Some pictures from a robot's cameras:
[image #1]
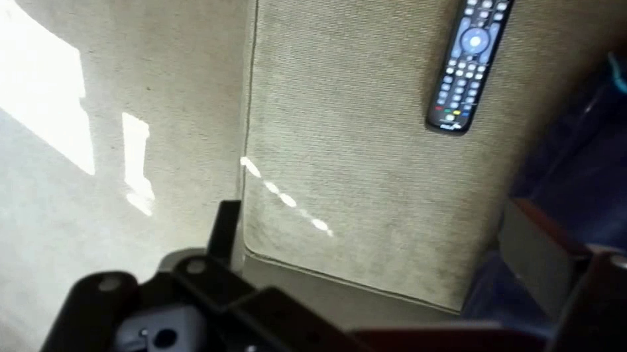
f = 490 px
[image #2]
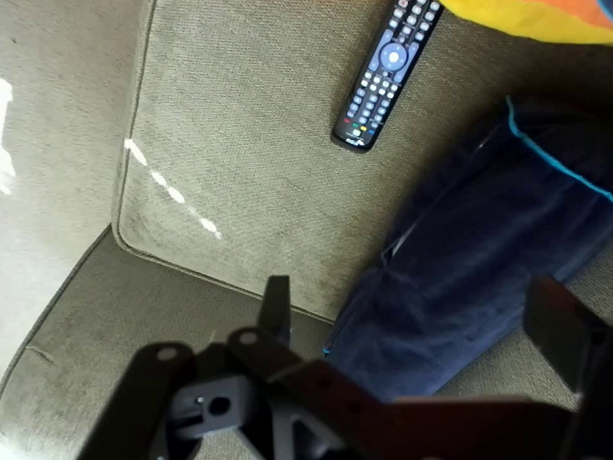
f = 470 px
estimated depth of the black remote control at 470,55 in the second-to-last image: 50 cm
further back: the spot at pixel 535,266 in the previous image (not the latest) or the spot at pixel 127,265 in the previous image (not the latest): the spot at pixel 127,265 in the previous image (not the latest)
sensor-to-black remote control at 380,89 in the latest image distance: 48 cm
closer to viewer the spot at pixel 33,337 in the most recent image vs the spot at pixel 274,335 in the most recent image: the spot at pixel 274,335 in the most recent image
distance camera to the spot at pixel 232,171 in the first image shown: 127 cm
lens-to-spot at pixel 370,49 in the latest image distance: 47 cm
